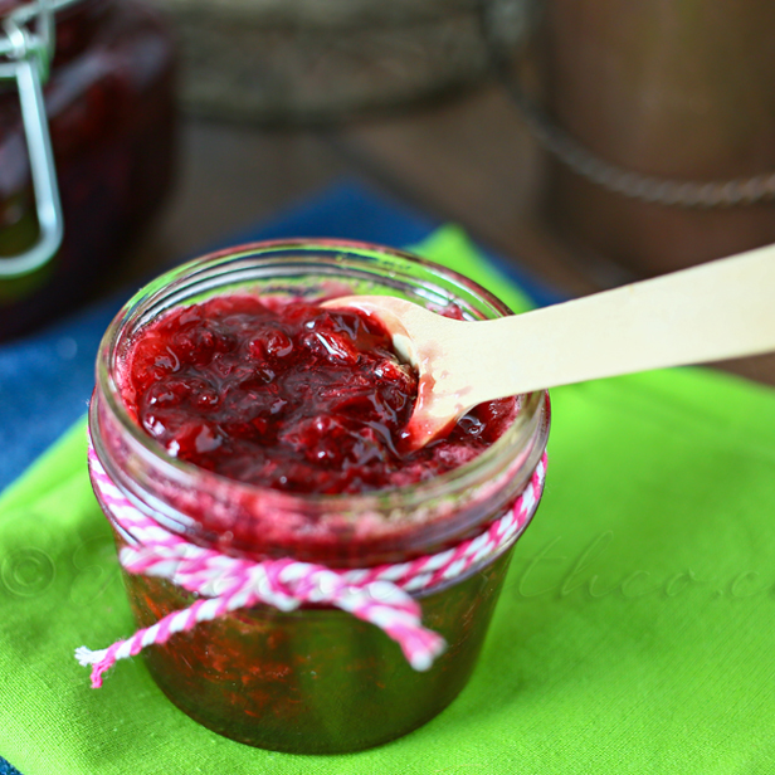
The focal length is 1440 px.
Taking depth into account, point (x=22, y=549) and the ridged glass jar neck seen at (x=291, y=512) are 7.9 centimeters apart.
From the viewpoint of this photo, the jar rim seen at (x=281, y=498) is 21.3 centimeters away.
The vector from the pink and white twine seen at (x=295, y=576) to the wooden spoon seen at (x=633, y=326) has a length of 6.5 centimeters.
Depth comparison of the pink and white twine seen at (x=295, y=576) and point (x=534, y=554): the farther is point (x=534, y=554).
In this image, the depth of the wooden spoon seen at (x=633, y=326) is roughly 22.3 centimeters.
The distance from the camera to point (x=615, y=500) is 30.0 centimeters.
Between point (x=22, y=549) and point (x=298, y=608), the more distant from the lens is point (x=22, y=549).
